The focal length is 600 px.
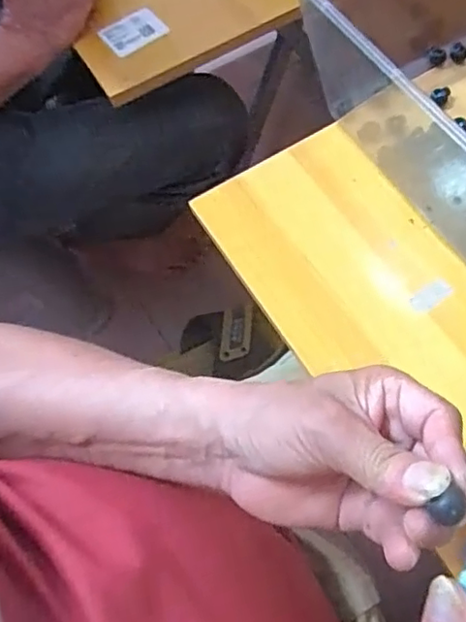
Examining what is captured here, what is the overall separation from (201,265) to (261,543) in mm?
719

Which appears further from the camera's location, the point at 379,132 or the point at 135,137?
the point at 135,137

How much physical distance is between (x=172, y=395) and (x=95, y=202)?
1.537 ft

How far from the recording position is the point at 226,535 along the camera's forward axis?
33.8 cm

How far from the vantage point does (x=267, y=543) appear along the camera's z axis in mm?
373

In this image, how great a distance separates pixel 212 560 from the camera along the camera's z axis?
0.317 meters

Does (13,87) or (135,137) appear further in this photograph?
(135,137)

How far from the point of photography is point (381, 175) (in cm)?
48.6

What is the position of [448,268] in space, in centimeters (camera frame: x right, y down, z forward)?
(16.7, -3.3, 44.4)

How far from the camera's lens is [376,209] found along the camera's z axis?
47.8 centimetres

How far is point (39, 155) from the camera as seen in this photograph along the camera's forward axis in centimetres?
69.5

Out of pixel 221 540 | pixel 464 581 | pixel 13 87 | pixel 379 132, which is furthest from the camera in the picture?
pixel 13 87

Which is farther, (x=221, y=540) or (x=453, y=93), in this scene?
(x=453, y=93)

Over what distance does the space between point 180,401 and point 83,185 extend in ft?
1.493

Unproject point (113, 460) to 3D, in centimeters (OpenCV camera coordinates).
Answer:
(-6.3, 8.3, 35.7)

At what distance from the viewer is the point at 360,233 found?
475 millimetres

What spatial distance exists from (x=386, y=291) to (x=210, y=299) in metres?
0.641

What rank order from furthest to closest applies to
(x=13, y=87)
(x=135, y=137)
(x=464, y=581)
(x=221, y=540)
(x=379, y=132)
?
(x=135, y=137) → (x=13, y=87) → (x=379, y=132) → (x=221, y=540) → (x=464, y=581)

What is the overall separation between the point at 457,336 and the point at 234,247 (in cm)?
18.7

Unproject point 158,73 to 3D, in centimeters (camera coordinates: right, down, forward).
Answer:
(-6.9, -23.2, 59.4)

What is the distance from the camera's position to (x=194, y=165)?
73.0 centimetres

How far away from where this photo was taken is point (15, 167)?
696 millimetres

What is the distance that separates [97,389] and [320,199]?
9.68 inches
